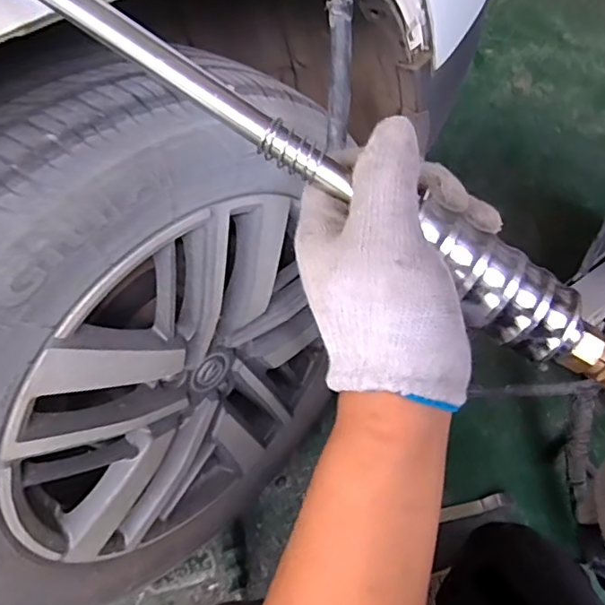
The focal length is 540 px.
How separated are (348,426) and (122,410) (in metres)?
0.433

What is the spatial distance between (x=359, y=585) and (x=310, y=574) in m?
0.023

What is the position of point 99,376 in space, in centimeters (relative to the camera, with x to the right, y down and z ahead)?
(-18.3, 7.1, 58.1)

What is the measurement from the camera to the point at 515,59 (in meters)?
1.998

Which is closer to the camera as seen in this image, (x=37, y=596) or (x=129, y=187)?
(x=129, y=187)

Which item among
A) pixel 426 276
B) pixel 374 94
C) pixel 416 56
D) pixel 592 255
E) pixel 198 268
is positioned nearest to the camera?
pixel 426 276

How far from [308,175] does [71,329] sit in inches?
13.35

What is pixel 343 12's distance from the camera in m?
0.457

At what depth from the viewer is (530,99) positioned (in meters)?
1.766

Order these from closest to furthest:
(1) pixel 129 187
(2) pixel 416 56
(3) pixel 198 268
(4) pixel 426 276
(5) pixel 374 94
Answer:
(4) pixel 426 276 < (1) pixel 129 187 < (3) pixel 198 268 < (2) pixel 416 56 < (5) pixel 374 94

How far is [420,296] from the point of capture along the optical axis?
8.59 inches

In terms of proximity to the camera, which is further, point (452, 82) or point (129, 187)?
point (452, 82)

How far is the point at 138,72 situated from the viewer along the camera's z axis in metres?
0.514

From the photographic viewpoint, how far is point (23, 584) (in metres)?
0.627

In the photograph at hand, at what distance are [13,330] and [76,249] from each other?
75 millimetres

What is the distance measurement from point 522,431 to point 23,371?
80.4 cm

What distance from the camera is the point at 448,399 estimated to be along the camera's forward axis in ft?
0.778

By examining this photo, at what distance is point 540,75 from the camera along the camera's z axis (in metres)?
1.983

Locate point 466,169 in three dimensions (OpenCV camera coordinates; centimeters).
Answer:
(50.8, -40.2, 156.0)

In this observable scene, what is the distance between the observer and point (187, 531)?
85.7 centimetres

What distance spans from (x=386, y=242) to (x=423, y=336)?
0.138 feet

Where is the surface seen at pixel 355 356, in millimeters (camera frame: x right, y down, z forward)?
(26, 23, 232)

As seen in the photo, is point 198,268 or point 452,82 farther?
point 452,82
